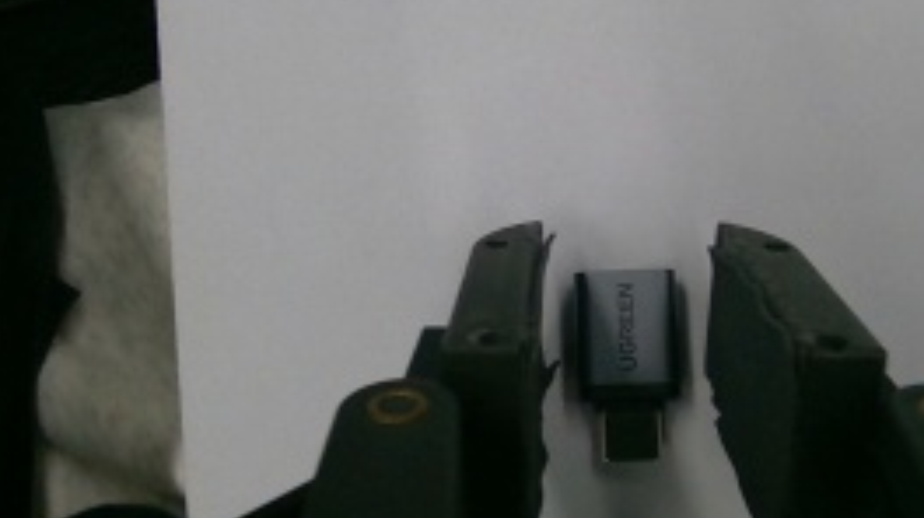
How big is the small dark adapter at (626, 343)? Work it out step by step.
True span ~ 2.6 cm
Endpoints: (626, 271), (626, 460)
Span in pixels = 460 - 271 = 189 px
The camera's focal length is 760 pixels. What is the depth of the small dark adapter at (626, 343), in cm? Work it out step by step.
Distance from the camera = focal length * true span / span in pixels = 760 * 2.6 / 189 = 10.5 cm
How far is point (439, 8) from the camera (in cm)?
12.9
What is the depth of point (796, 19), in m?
0.125
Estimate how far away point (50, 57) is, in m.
0.317
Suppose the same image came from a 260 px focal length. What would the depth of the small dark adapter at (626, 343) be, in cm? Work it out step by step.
Distance from the camera = focal length * true span / span in pixels = 260 * 2.6 / 189 = 3.6 cm
